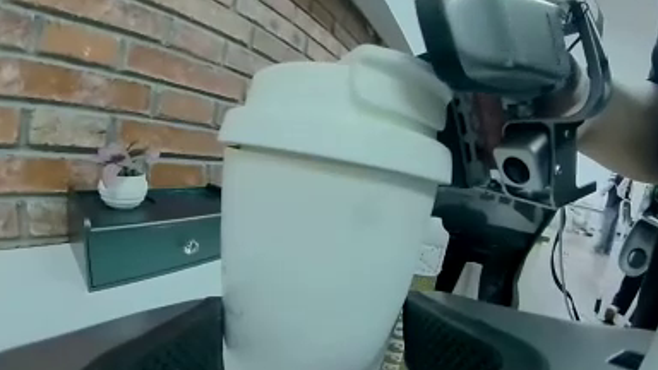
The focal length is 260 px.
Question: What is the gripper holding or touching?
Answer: A white cup with a lid.

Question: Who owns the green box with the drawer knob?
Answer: I can't tell from the photo who owns it.

Question: Estimate the actual length of the lid at x=343, y=124. Report lengths in cm. Number only.
Answer: 5.5

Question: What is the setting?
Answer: It's an indoor space with a white surface beside a brick-patterned wall, with robotic equipment nearby.

